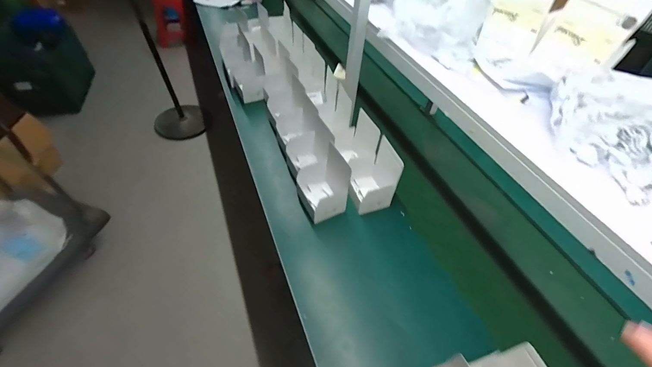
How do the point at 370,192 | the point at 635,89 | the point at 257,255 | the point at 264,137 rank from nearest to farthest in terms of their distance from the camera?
the point at 635,89 → the point at 370,192 → the point at 257,255 → the point at 264,137

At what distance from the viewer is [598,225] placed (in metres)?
0.498

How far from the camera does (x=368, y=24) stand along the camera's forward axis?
971 mm

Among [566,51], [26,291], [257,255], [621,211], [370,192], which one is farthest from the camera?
[26,291]

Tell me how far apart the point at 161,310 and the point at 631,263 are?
2.097 m

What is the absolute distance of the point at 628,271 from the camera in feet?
1.519

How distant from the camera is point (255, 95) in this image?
144.9 centimetres

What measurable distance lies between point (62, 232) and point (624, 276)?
209.7cm

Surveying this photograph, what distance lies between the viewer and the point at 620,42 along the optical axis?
0.635 metres

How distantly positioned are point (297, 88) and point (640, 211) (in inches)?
40.93

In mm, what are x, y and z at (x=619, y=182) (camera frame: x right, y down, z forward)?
(509, -1, 526)

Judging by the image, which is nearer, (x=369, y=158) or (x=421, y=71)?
(x=421, y=71)

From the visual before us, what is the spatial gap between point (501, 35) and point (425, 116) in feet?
2.106

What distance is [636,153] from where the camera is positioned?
57.3 cm

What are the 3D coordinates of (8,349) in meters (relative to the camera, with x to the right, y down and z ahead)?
(-1.404, 0.732, 1.342)

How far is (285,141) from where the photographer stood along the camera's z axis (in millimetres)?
1157

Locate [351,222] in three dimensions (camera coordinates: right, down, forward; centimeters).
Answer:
(8.3, 12.7, 99.4)

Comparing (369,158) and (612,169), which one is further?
(369,158)

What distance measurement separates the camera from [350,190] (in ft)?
3.277

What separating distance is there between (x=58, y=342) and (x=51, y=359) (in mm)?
75

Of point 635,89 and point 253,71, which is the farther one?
point 253,71

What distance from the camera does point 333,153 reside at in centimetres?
97.7

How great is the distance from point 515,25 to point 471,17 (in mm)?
114
